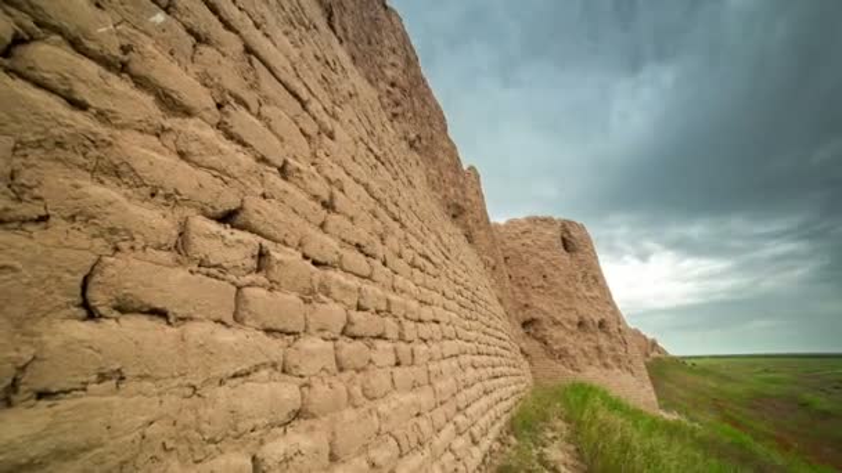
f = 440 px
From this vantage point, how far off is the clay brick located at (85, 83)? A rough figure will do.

It's 87 cm away.

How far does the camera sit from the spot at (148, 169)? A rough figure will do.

Estimated at 92 cm.

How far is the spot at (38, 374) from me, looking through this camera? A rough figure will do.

It's 80 cm away.

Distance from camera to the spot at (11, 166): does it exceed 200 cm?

No.

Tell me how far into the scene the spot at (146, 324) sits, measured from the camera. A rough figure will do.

It's about 89 cm away.

